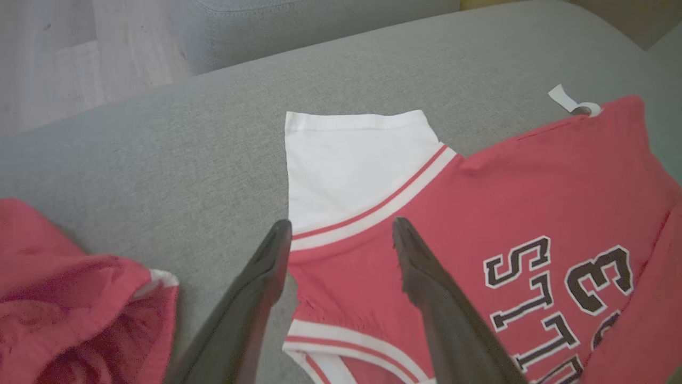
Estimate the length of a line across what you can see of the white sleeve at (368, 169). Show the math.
Physical size ≈ 11.7 cm
Opposite edges: (288, 172), (420, 168)
Size in the image = √((420 - 288)² + (172 - 168)²) = 132 px
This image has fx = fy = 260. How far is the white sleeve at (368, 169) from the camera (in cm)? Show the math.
Depth = focal length × physical size / size in the image = 260 × 11.7 / 132 = 23.0 cm
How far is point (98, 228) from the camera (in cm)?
19.3
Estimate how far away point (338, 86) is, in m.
0.277
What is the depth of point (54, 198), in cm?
20.1
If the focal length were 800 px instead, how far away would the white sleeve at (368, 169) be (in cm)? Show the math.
Depth = focal length × physical size / size in the image = 800 × 11.7 / 132 = 70.9 cm
